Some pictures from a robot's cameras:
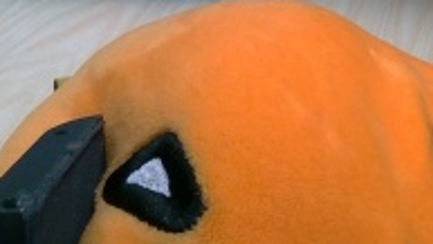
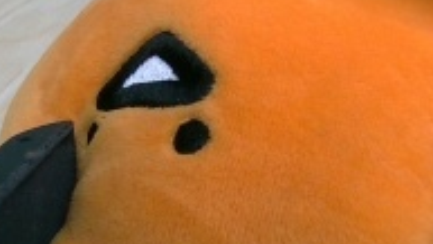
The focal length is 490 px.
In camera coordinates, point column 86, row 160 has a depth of 0.086 m.
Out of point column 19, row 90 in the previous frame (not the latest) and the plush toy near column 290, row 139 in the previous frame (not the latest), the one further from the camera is point column 19, row 90 in the previous frame (not the latest).
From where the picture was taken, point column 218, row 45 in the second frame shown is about 0.083 m away.
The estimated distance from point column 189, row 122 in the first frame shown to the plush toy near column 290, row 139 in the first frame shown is 0.017 m.
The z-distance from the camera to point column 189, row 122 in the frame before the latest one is 0.082 m.
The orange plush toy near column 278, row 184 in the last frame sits 0.073 m from the camera.
